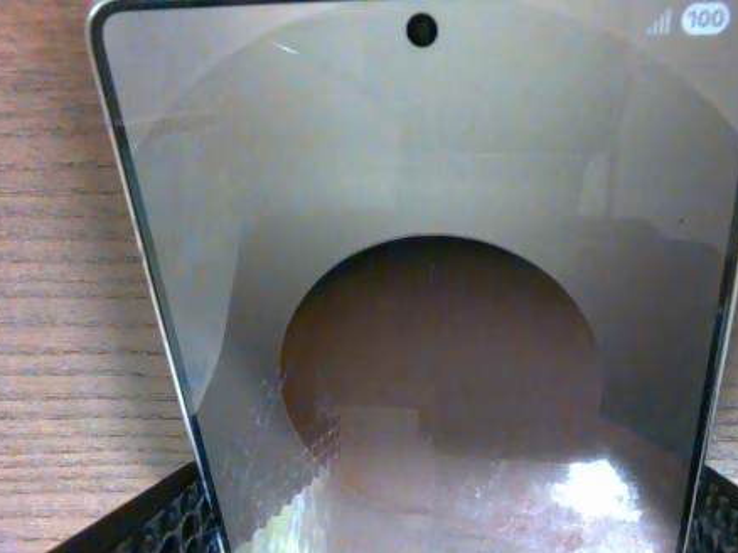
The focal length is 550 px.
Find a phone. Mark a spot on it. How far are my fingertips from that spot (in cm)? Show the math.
Where the fingertips would meet: at (446, 497), depth: about 9.5 cm
Phone: at (438, 177), depth: about 7.2 cm
Ahead = object depth - fingertip depth = 7.2 - 9.5 = -2.3 cm
Right of the fingertips: about -0.1 cm
Down from the fingertips: about -5.0 cm
Distance = sqrt(ahead^2 + right^2 + down^2) = sqrt((-2.3)^2 + (-0.1)^2 + (-5.0)^2) = 5.5 cm
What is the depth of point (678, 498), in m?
0.09
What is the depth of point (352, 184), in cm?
7.3
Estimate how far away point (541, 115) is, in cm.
6.9
